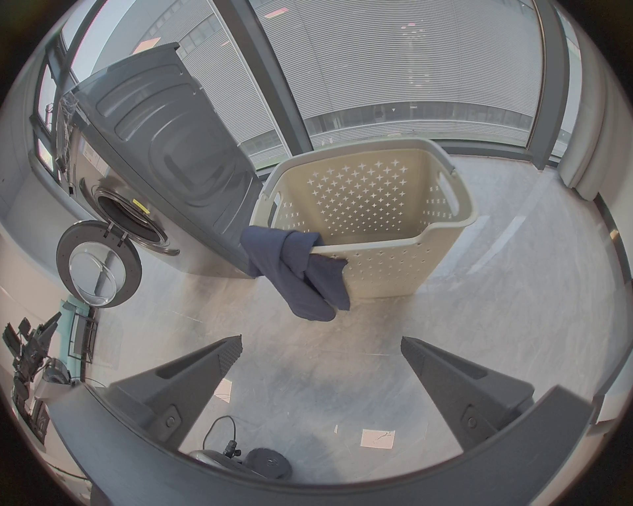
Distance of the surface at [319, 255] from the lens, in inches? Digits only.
10.9
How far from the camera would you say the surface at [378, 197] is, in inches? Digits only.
17.9
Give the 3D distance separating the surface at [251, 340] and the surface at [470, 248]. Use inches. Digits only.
33.3
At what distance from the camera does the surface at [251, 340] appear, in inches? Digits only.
21.9
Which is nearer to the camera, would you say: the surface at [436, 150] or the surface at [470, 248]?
surface at [436, 150]
